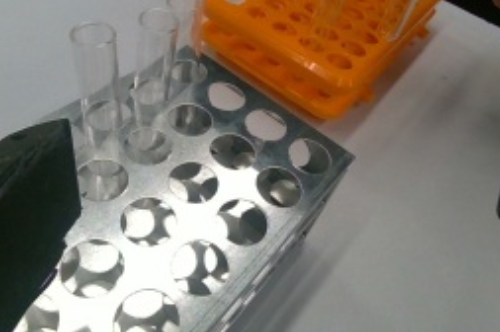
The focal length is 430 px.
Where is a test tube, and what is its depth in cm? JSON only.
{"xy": [93, 34], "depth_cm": 14.9}
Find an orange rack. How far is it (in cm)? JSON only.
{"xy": [321, 70], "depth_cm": 27.1}
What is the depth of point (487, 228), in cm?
27.2
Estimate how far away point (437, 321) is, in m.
0.22
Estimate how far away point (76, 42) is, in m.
0.14
